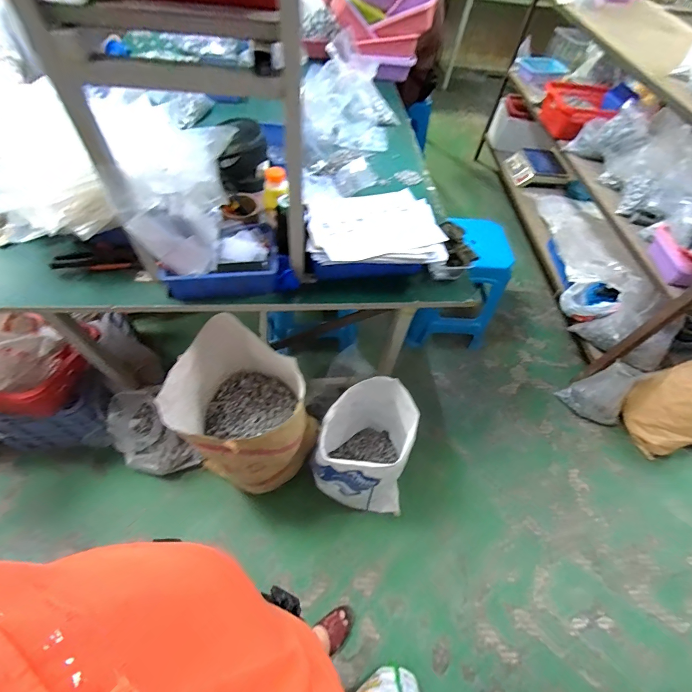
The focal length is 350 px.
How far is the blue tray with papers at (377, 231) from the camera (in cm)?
88.9
